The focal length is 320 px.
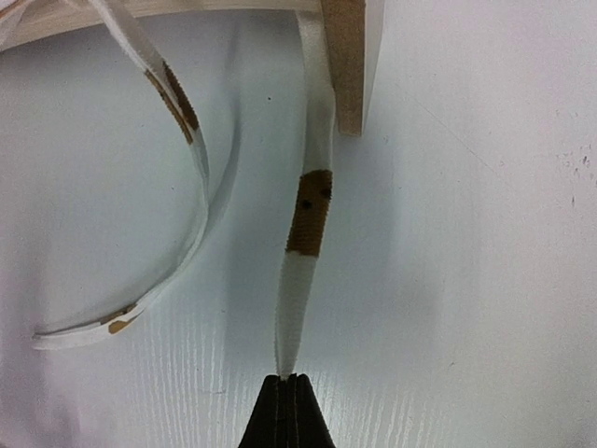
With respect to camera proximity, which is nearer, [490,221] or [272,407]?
[272,407]

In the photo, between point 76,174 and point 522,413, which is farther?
point 76,174

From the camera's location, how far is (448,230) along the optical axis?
6.00 inches

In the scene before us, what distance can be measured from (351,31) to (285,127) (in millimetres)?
84

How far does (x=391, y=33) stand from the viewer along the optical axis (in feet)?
0.549

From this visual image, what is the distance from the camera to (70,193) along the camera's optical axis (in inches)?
6.91

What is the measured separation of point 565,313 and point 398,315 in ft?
0.369

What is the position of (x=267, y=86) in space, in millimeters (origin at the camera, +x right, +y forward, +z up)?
(-14, 170, 78)

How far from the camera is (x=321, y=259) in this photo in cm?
15.7

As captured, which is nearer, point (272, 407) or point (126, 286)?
point (272, 407)

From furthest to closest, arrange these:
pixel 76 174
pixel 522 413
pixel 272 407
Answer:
pixel 76 174
pixel 522 413
pixel 272 407

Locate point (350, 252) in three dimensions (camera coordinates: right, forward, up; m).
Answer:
(0.029, 0.156, -0.014)

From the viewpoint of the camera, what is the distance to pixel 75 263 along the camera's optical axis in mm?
170

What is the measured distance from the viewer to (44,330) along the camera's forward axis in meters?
0.168

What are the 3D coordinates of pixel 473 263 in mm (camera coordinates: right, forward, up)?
(95, 149, -20)

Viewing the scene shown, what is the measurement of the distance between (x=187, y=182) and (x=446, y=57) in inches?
6.74

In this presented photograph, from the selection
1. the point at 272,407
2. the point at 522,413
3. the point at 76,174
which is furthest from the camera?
the point at 76,174

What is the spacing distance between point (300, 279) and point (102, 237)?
0.395 ft

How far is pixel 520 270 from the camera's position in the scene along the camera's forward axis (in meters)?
0.146

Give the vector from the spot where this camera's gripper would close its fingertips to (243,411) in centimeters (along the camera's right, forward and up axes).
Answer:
(-2.5, 5.8, -4.8)

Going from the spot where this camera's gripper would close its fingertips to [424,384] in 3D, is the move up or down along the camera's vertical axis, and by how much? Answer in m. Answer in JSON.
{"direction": "down", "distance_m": 0.032}

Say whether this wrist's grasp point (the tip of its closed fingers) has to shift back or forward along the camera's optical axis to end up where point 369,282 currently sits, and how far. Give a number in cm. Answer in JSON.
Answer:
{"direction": "forward", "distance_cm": 6.0}

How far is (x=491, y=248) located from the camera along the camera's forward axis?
14.9 cm

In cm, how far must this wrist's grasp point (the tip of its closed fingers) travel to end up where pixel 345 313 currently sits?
6.6

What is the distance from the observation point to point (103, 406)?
0.159m

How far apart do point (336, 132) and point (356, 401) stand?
142 mm

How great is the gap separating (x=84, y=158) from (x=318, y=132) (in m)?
0.151
